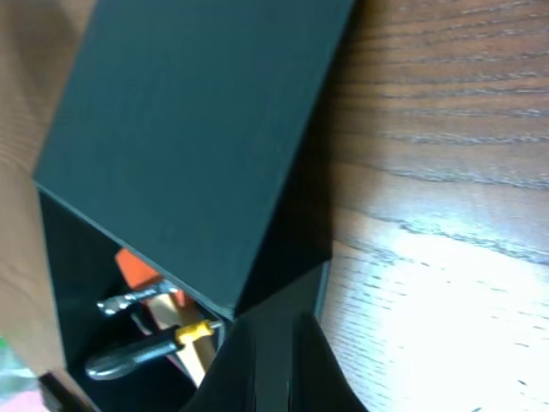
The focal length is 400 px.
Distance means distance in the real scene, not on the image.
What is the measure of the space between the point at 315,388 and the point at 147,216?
0.155m

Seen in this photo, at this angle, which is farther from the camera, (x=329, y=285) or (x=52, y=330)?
(x=52, y=330)

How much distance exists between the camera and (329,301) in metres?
0.236

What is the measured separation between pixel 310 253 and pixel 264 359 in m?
0.061

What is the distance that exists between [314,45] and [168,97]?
0.085m

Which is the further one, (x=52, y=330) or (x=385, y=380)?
(x=52, y=330)

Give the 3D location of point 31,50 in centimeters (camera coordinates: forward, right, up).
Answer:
(39.9, -25.6, 16.3)

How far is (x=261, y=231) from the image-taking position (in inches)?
6.42

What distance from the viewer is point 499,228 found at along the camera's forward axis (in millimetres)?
169

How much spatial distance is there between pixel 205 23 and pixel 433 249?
15.9cm

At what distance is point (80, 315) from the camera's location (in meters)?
0.334

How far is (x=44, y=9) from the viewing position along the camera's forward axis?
35.9cm

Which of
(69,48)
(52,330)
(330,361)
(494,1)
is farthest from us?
(52,330)

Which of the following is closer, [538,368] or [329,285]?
[538,368]

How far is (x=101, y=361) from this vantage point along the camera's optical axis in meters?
0.272

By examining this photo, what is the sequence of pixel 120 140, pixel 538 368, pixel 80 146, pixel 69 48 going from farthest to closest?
pixel 69 48 → pixel 80 146 → pixel 120 140 → pixel 538 368

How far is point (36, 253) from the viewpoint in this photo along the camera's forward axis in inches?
21.86

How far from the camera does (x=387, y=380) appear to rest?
22.5 cm

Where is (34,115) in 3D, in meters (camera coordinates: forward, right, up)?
(0.435, -0.274, 0.103)

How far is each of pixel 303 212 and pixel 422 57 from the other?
10.1 centimetres

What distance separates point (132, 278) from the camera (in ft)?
1.056

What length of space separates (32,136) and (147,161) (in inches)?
13.33

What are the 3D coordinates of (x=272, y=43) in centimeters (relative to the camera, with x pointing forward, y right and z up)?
(17.7, -0.1, 7.3)
